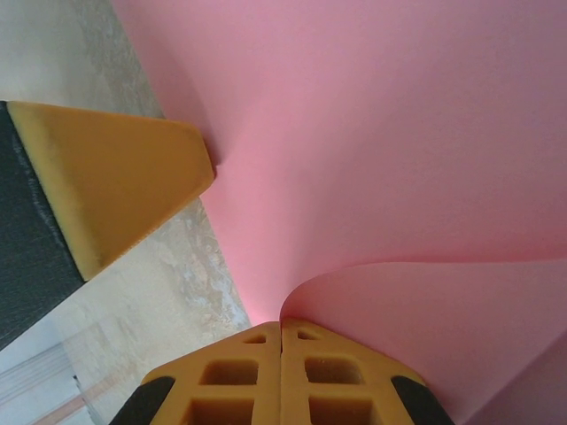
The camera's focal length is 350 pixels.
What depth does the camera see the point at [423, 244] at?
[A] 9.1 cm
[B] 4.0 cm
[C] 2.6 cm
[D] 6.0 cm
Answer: [D]
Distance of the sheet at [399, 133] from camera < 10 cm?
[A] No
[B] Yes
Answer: [B]
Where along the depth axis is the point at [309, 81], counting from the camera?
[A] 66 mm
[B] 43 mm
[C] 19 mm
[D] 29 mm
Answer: [A]
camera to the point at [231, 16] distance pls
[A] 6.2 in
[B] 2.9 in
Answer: [B]
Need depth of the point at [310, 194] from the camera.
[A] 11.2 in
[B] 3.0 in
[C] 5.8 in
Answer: [B]
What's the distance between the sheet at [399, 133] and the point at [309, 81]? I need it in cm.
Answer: 2.0 cm.
